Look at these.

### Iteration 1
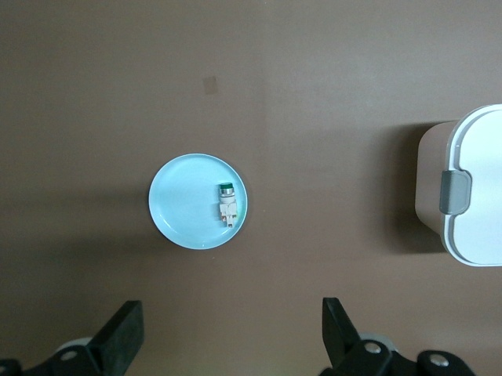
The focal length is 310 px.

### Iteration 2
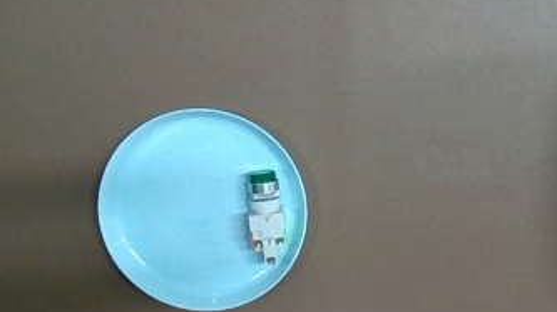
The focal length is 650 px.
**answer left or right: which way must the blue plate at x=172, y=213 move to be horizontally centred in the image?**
right

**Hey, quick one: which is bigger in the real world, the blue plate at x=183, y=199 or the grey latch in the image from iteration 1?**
blue plate

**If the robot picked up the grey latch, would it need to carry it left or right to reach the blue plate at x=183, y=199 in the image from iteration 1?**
left

